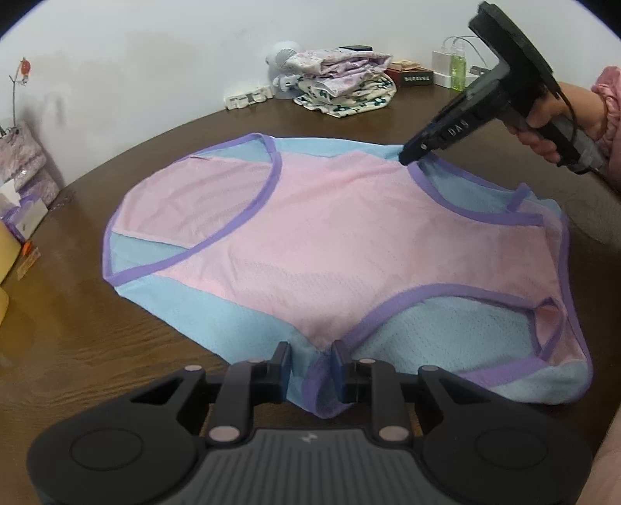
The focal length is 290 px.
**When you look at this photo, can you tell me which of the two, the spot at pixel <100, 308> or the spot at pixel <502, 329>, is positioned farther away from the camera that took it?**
the spot at pixel <100, 308>

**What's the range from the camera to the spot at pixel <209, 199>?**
~0.304 m

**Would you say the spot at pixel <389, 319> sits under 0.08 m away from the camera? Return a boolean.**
false

